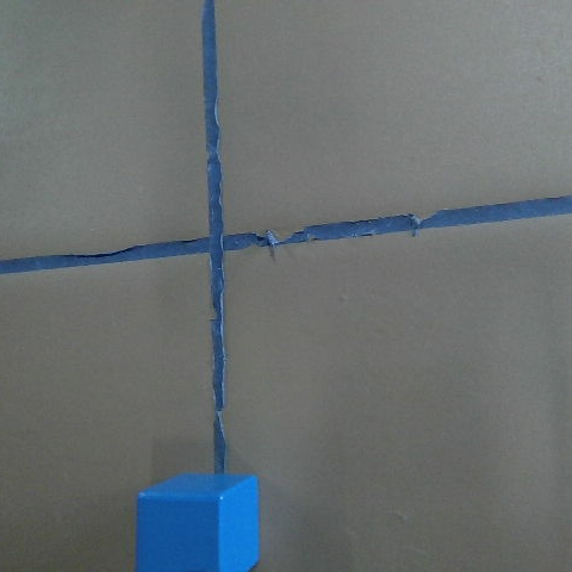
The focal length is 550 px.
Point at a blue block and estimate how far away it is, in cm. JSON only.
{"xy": [198, 518], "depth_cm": 28.2}
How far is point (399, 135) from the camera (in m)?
0.33
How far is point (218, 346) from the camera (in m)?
0.34
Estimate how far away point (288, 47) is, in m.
0.36
